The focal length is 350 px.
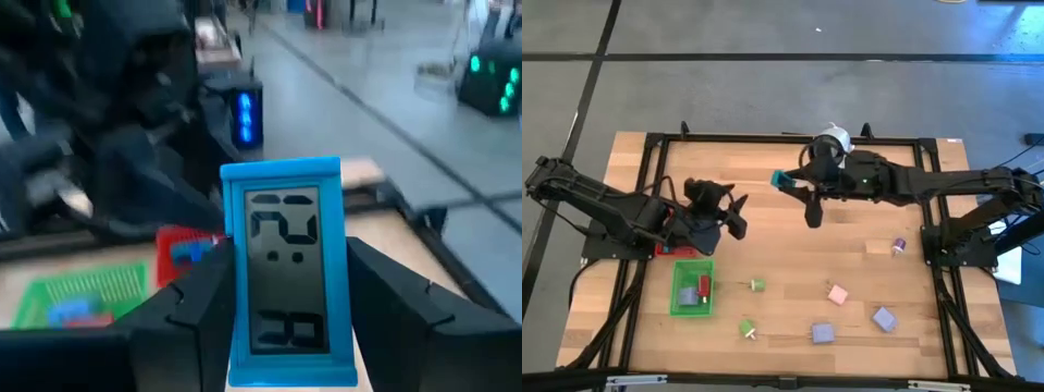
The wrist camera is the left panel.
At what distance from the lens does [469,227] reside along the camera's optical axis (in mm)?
1907

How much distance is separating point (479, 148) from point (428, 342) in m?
3.065

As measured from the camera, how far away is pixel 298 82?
3980 millimetres

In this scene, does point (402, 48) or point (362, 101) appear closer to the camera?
point (362, 101)

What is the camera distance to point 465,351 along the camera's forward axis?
0.169ft

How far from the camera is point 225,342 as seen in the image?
0.276ft

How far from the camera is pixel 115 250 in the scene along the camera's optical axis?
58.9 centimetres

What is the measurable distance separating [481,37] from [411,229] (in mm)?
3596

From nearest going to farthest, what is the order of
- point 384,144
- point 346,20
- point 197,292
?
point 197,292
point 384,144
point 346,20

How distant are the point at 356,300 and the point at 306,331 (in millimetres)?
17

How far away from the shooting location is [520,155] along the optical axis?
252.9cm

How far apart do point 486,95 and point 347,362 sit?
3.692 metres

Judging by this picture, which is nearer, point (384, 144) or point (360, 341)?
point (360, 341)

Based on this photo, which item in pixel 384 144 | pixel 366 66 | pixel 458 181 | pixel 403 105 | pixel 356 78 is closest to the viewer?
pixel 458 181

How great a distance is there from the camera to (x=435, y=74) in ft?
12.890

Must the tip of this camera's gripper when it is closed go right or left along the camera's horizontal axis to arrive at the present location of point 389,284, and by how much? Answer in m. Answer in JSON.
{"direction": "right", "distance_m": 0.017}

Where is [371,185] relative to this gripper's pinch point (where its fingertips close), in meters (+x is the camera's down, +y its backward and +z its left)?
(-0.038, -0.582, -0.205)

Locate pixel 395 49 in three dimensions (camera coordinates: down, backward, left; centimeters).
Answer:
(-201.7, -483.9, -185.0)

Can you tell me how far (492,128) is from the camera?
9.468ft

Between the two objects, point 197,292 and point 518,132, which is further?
point 518,132

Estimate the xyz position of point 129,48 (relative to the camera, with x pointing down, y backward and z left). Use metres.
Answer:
(-0.081, -0.193, 0.072)

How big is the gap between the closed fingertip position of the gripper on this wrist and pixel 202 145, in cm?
15.8

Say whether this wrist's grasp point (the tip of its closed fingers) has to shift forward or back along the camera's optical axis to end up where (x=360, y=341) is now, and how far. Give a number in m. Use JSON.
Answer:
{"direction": "back", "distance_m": 0.019}

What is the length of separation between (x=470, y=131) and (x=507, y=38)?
3.598ft

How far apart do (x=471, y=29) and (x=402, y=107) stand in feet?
4.404

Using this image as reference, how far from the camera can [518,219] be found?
1.956 m

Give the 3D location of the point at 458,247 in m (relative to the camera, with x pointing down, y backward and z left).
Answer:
(0.262, -1.784, -0.999)
